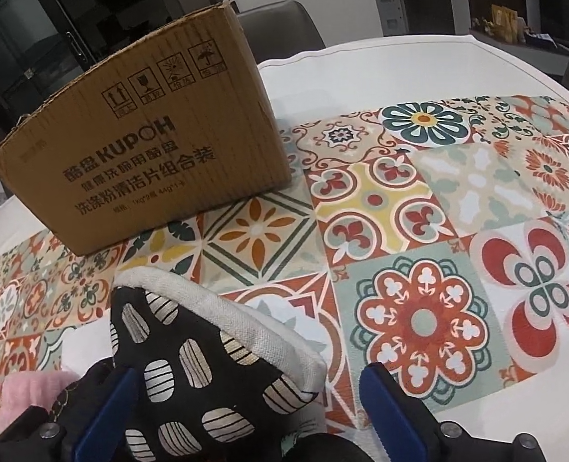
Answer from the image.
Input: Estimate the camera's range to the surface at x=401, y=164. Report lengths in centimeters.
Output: 24.1 cm
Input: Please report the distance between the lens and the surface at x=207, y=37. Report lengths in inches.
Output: 6.1 in
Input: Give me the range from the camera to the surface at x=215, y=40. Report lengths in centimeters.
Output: 15.6 cm
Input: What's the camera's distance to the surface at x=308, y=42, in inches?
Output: 21.9 in
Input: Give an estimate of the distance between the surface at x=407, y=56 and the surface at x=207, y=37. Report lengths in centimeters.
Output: 40.1 cm
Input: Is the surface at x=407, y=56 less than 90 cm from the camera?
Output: yes
